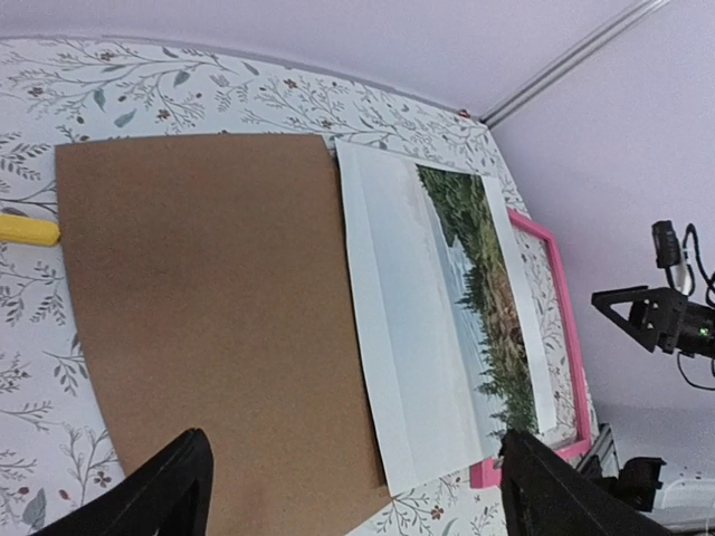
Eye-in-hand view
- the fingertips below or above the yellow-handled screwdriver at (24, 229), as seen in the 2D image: below
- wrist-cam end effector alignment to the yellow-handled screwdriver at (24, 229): left 25.2cm, up 1.8cm
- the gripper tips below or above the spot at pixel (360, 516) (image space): above
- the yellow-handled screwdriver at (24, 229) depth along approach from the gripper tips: 14.1cm
